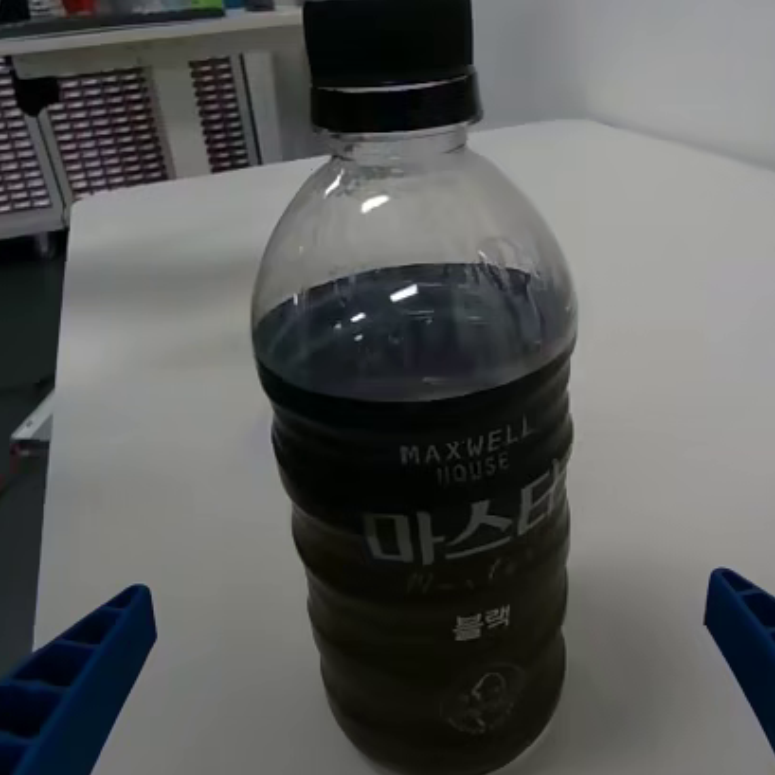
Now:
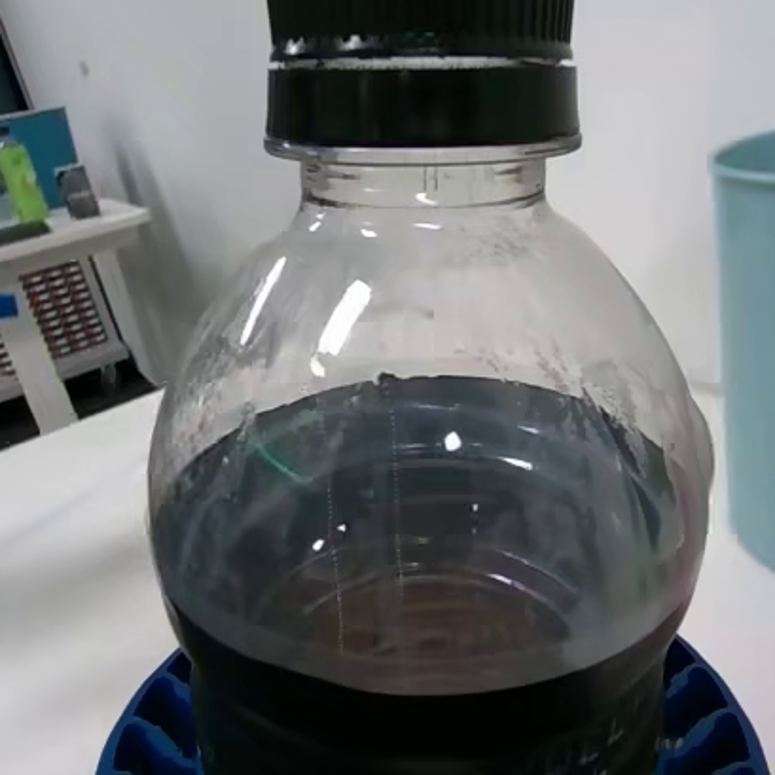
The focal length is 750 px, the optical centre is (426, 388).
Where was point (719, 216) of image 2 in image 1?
out of view
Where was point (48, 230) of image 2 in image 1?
[222, 16]
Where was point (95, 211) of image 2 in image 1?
[270, 6]
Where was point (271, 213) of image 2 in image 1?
hidden
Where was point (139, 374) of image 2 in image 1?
hidden
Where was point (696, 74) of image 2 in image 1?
out of view
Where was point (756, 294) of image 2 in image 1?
out of view
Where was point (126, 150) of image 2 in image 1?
out of view
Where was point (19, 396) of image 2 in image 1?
hidden
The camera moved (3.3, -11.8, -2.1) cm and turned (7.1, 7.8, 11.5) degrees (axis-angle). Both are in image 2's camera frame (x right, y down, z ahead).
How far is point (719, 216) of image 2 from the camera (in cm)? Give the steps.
Same point in image 1: out of view, so can't triangulate
Depth ≈ 37.9 cm
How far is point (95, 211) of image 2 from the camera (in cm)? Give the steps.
Same point in image 1: (270, 6)
Lens distortion: small
Without the rotation = (270, 6) rotated by (-7.1, -7.8, -11.5) degrees = (107, 150)
Shift in y = 150 - 211 = -61 px
Pixels from centre = 150 - 388 = -238 px
Depth = (focal length * move down - pixels from centre * move ahead) / shift = (750 * (-11.8) - (-238) * (-2.1)) / (-61) = (-8850 - 499.8) / (-61) = -9349.8 / (-61) = 153.3 cm
